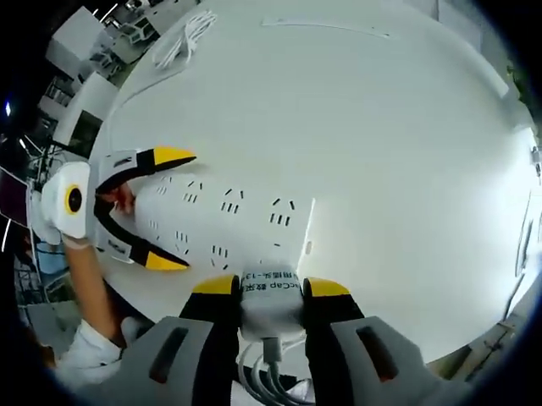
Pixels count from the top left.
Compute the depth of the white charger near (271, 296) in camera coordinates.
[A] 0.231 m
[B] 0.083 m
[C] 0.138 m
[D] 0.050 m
B
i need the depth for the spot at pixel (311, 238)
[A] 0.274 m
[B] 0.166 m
B
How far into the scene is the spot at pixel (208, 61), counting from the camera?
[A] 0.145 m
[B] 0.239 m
B
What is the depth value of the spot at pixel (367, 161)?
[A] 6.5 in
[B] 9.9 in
A
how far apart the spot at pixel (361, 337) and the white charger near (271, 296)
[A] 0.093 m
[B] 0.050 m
B
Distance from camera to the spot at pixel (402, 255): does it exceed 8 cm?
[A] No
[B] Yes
B
